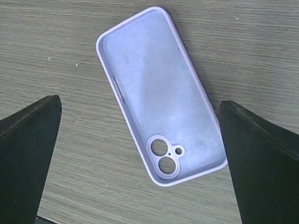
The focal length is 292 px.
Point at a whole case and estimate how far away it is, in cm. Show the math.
Position in the image: (161, 95)
Opposite edges: (123, 114), (200, 82)
Size in the image = √((200 − 123)² + (114 − 82)²) = 83 px
Real size ≈ 7.7 cm
Depth = focal length × real size ÷ size in the image = 292 × 7.7 ÷ 83 = 27.1 cm
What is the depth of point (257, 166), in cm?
10.1
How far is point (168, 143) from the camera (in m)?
0.262
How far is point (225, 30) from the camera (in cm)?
24.6
